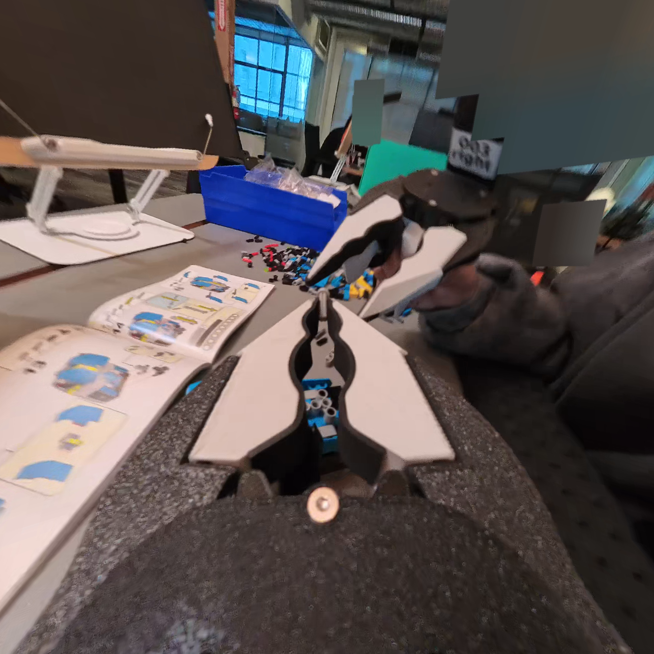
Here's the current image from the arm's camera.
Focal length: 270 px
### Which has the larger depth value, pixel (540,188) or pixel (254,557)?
pixel (540,188)

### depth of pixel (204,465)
62mm

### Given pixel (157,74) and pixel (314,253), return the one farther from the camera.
pixel (314,253)

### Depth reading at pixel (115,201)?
2078mm

